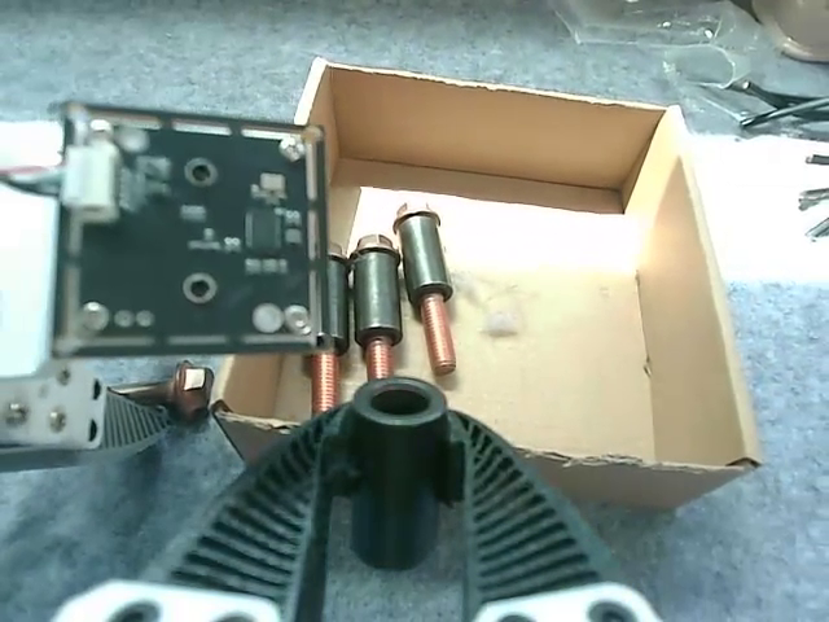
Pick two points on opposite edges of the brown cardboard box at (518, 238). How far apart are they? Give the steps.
Real size ≈ 16.4 cm
Edge pixels: (481, 84), (580, 496)
Apparent size = √((580 − 481)² + (496 − 84)²) = 424 px
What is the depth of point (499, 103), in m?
0.246
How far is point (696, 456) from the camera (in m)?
0.188
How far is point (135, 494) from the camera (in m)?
0.188
